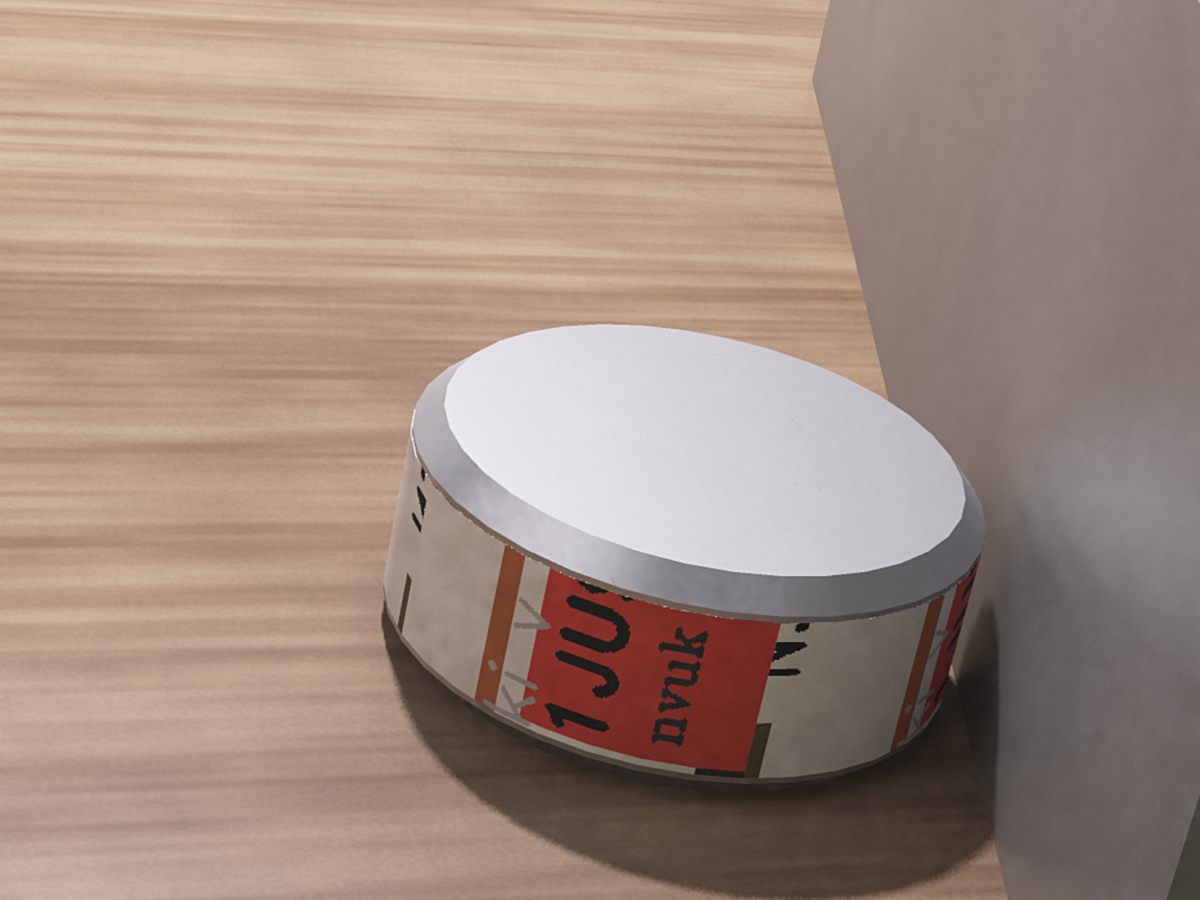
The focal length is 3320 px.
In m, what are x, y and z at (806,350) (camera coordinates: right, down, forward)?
(0.038, -0.018, 0.606)

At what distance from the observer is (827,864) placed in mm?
453

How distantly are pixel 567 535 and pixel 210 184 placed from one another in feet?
0.640

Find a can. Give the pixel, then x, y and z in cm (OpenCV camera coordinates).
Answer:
[681, 557], at (1.1, 1.5, 44.9)

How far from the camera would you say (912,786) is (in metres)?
0.475

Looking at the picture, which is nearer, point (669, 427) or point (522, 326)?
point (669, 427)

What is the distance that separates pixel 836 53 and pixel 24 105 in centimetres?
17.7

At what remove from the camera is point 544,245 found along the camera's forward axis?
2.056 ft

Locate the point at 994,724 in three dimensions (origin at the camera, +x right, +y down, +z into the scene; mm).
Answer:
(57, 39, 477)

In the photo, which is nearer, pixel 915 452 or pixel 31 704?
pixel 31 704

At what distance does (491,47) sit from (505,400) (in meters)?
0.250

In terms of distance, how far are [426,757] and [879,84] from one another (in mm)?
239

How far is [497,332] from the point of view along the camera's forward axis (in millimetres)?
588

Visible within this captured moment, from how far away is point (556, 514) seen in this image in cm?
45.3

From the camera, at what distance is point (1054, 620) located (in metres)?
0.452

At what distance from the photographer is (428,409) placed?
0.479m

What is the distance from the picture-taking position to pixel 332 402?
0.550 meters
